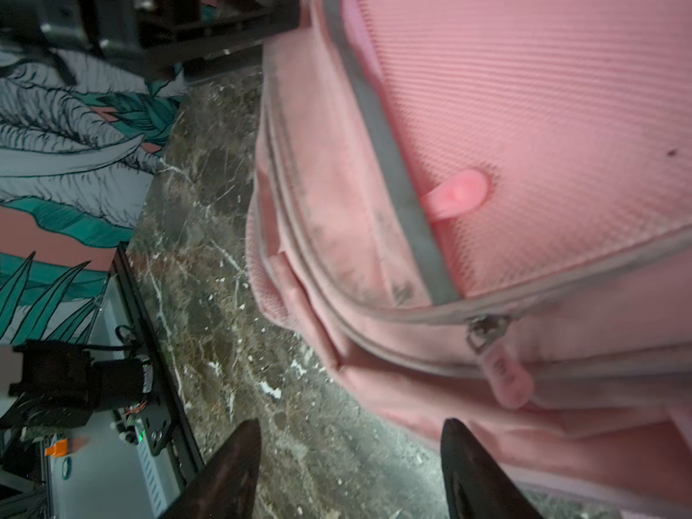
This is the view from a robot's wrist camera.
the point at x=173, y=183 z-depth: 49.4 centimetres
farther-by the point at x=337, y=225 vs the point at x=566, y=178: 4.5 centimetres
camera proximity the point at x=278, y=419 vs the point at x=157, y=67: the point at x=157, y=67
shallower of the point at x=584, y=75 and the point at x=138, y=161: the point at x=584, y=75
